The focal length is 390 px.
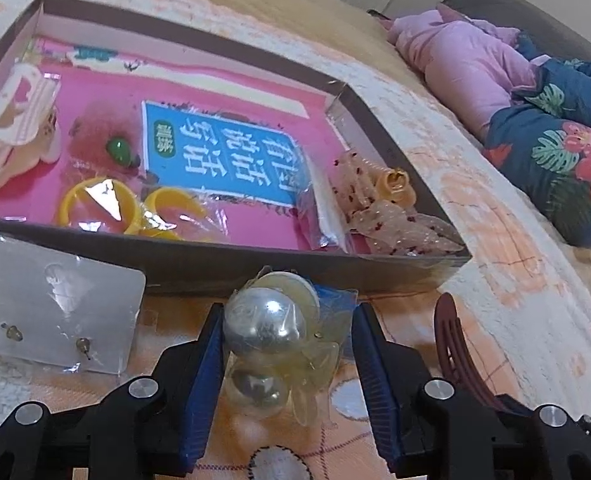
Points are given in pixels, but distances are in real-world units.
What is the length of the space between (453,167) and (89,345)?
48.2 cm

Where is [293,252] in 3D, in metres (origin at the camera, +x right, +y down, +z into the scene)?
(-0.001, 0.005, 0.160)

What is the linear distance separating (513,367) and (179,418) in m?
0.26

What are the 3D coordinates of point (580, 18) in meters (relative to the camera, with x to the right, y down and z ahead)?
(1.440, -1.080, 1.325)

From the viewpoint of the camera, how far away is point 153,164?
0.674ft

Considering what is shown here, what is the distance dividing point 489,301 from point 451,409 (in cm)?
26.0

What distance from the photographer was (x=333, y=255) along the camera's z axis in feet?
0.57

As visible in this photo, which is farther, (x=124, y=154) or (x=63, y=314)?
(x=124, y=154)

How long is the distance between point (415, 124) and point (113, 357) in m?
0.50

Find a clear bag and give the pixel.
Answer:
(272,349)

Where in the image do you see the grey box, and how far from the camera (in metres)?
(175,265), 0.140 metres

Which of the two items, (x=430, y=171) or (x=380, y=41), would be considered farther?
(x=380, y=41)

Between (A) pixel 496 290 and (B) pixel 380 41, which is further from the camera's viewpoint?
(B) pixel 380 41

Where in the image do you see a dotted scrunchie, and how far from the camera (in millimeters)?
(378, 198), 259 millimeters

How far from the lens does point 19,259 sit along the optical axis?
0.312 ft

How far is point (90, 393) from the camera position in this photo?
0.11 m

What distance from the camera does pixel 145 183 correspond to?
19.4cm

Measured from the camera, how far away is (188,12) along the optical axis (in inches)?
15.42

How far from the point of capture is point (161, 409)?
0.242 feet

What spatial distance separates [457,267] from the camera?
0.832 feet
